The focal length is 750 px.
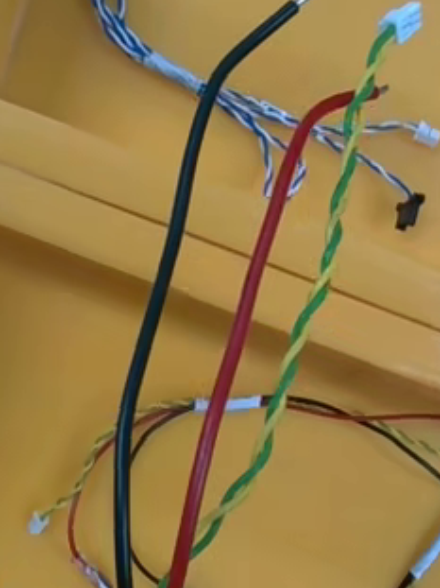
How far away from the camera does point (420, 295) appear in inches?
8.45

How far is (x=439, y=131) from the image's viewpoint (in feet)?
0.891

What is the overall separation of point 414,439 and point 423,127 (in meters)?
0.110

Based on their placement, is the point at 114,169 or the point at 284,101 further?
the point at 284,101

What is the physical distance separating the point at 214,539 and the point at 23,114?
16.8cm

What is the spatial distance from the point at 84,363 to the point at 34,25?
0.116 meters

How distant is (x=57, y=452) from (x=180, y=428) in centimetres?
4.7

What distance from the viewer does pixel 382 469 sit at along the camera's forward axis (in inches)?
11.10

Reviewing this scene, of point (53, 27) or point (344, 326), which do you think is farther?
point (53, 27)

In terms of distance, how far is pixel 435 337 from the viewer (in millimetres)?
215

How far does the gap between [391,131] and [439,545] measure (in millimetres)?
152

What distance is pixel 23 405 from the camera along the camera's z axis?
0.268 metres

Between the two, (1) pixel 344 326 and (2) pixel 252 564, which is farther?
(2) pixel 252 564

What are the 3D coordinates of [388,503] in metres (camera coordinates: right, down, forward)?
(0.064, 0.080, 0.283)

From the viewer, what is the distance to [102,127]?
266 millimetres

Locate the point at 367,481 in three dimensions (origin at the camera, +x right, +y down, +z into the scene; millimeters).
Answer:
(56, 71, 282)

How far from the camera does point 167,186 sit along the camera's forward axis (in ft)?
0.675

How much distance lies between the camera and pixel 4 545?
10.66 inches

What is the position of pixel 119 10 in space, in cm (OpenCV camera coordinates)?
(-3.4, -9.3, 26.1)

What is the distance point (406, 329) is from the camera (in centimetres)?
21.4

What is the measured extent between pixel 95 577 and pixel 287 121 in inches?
7.00
